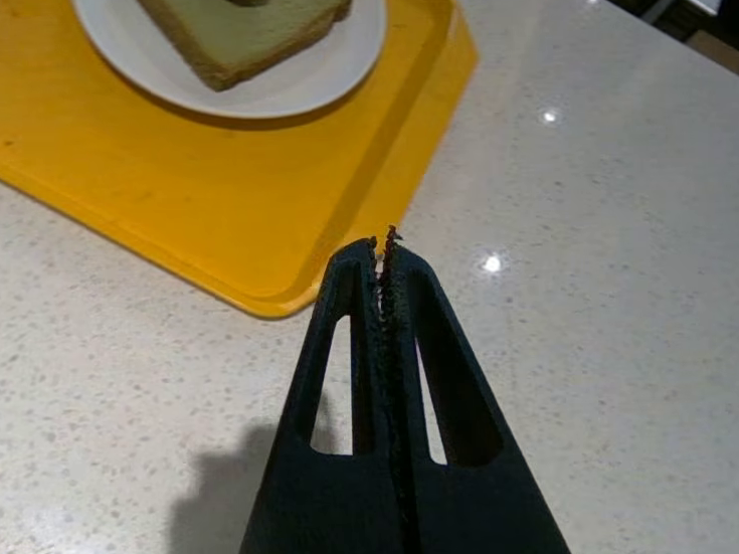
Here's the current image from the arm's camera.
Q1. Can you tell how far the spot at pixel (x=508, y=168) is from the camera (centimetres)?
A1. 45 cm

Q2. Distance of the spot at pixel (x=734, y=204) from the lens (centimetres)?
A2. 51 cm

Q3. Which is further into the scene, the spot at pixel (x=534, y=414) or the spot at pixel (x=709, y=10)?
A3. the spot at pixel (x=709, y=10)

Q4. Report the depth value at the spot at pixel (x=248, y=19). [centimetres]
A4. 40 cm

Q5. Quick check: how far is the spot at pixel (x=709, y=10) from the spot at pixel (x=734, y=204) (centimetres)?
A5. 134 cm

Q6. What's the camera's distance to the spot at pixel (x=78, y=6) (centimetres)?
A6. 38 cm

